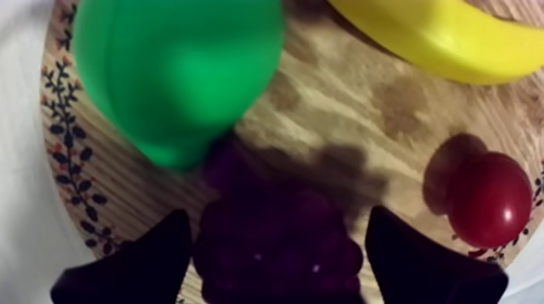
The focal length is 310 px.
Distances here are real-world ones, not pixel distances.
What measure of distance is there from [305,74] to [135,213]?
105 millimetres

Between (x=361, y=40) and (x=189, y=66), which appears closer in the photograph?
(x=189, y=66)

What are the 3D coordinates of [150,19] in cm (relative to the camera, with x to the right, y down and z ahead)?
(-2.7, -3.0, 6.2)

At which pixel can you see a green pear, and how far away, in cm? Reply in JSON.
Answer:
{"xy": [178, 77], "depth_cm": 7.1}

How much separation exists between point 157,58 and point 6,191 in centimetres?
16.3

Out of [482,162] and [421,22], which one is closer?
[421,22]

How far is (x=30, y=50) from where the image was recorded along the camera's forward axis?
0.12 m

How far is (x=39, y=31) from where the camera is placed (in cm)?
11.3

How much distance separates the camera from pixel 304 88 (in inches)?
5.29

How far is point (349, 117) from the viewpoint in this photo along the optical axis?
14.1 cm

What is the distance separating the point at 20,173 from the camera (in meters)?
0.14

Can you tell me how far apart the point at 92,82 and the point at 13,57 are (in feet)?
0.34

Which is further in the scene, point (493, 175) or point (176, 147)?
point (493, 175)

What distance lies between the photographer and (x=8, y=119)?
12.7cm

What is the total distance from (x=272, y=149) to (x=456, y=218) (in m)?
0.10

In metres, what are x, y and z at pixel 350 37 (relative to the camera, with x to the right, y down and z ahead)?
(0.035, -0.051, 0.127)

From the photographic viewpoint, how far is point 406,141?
14.7 cm

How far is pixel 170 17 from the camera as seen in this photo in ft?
0.20
